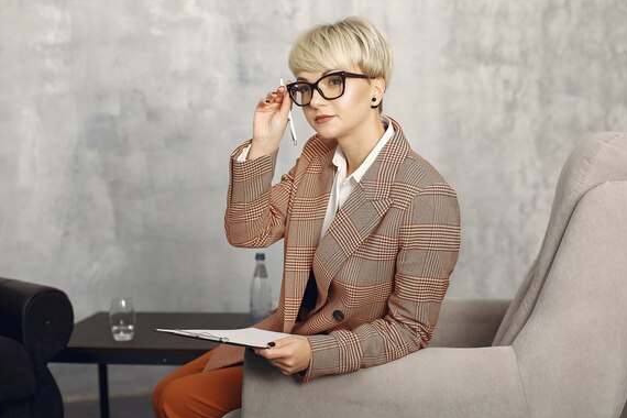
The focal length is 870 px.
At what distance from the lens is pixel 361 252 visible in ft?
5.69

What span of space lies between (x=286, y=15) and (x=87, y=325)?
150 cm

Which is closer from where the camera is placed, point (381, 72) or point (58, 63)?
point (381, 72)

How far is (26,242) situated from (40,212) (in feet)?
0.45

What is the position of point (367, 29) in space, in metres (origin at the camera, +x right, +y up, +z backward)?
(0.11, 0.37, -1.78)

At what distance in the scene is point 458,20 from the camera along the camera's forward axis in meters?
3.53

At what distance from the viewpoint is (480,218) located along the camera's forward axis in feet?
11.9

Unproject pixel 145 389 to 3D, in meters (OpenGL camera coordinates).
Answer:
(-0.72, -0.77, -3.72)

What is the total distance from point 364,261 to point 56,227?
7.42 feet

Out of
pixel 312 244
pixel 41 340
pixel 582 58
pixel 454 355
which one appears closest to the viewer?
pixel 454 355

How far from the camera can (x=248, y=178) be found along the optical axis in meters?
1.86

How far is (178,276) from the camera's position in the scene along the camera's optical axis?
3686 mm

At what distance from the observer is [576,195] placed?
168cm

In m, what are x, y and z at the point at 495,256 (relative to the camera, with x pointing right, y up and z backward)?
(0.76, -0.20, -3.64)

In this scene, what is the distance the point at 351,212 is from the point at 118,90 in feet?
6.89

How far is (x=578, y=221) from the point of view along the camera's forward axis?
63.5 inches

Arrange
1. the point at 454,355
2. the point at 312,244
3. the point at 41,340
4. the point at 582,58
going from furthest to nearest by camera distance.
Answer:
1. the point at 582,58
2. the point at 41,340
3. the point at 312,244
4. the point at 454,355

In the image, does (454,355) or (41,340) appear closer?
(454,355)

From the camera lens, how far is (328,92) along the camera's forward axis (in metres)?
1.75

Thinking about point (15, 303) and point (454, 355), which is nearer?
point (454, 355)

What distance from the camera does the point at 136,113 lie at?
3593 mm

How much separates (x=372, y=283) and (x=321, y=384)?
0.88ft

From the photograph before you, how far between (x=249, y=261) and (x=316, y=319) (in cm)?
188
